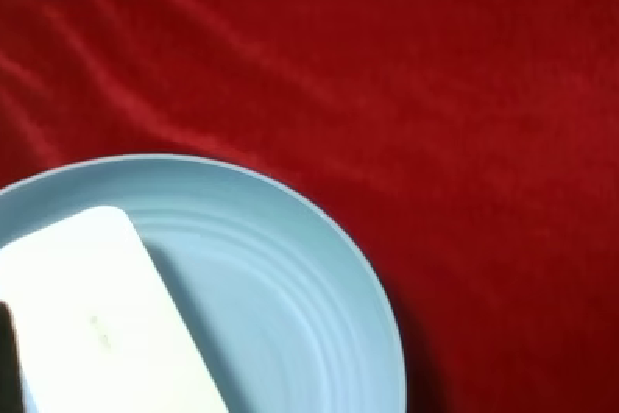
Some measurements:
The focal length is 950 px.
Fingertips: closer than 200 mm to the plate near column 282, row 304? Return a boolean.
false
